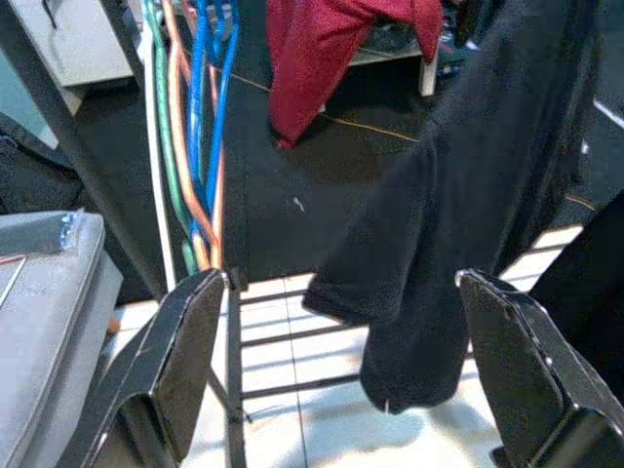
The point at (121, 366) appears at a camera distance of 7.4cm.
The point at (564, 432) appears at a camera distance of 6.9cm.
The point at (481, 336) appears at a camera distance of 9.8cm.
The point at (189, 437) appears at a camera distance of 8.2cm.
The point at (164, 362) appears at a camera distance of 7.1cm.
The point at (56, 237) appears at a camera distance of 81.5cm.
